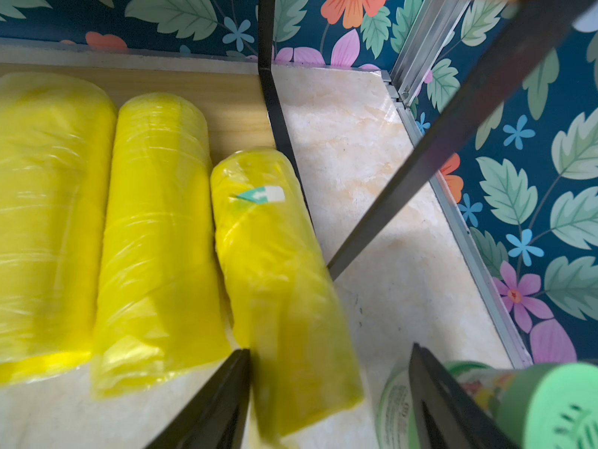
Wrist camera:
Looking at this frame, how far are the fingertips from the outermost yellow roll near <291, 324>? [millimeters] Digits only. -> 22
